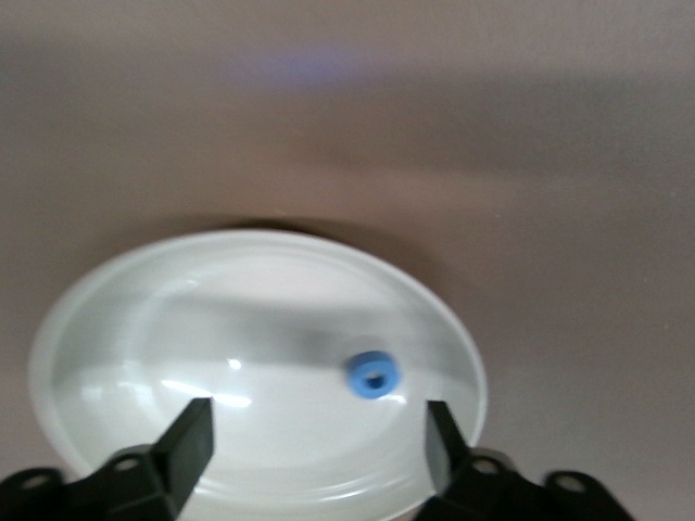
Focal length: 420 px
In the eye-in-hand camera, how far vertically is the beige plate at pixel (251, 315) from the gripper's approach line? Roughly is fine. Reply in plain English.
You need 32mm up.
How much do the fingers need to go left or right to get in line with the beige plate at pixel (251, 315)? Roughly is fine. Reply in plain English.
34mm to the left.
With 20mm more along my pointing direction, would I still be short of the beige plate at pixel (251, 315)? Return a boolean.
True
